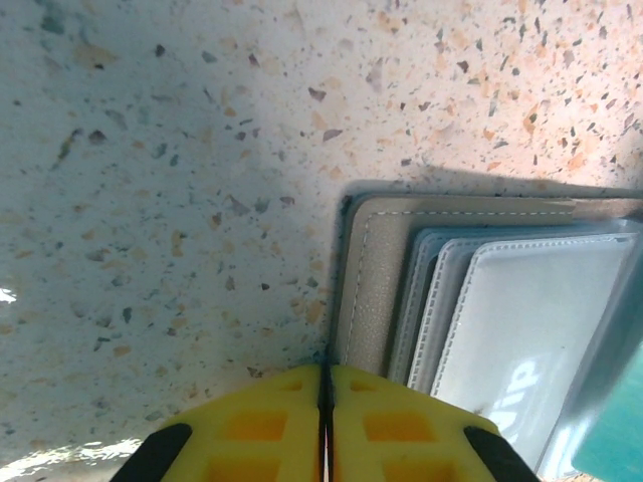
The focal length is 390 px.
Q1. What is the distance between the camera and the surface at (560, 176)? Answer in inches. Roughly is fine. Digits only.
A1. 4

Q2. Could you check if the surface at (267, 175) is closer to the camera than 2 inches? (Y/N)
A2. N

Q3. Is the surface at (473, 430) farther from the camera than the surface at (376, 364), or is it the other way around?
A3. surface at (376, 364)

Q4. Is the surface at (164, 270) farther from the camera than the surface at (627, 288)? (Y/N)
A4. N

